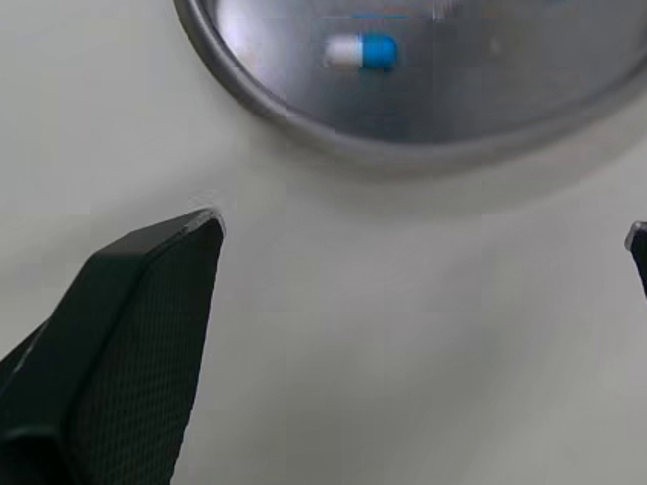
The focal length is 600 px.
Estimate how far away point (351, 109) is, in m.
0.170
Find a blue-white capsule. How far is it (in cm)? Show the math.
Position in the image: (347, 51)
Endpoints: (326, 52), (396, 52)
Span in the image = 396 - 326 = 70 px
Physical span ≈ 2.0 cm
Depth = focal length × physical span / span in the image = 600 × 2.0 / 70 = 17.1 cm
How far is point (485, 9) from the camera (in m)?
0.187
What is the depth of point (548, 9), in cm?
18.9
